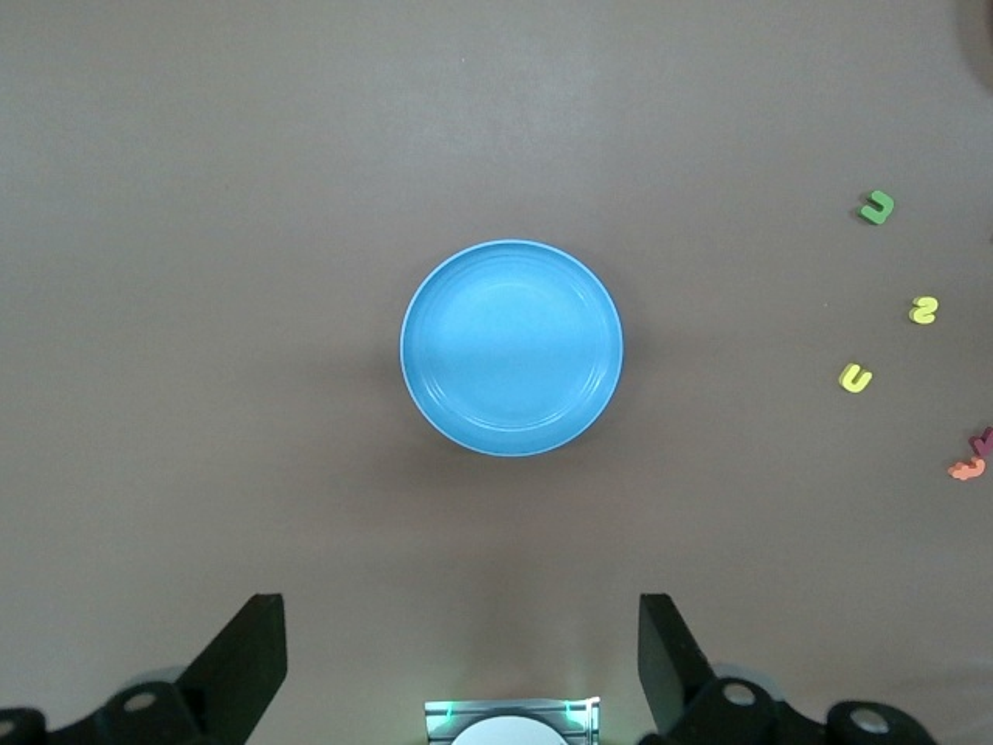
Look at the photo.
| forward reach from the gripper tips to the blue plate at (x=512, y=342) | 39.2 cm |
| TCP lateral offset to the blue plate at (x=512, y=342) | right by 2.0 cm |
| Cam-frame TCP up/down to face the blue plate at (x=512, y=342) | up |
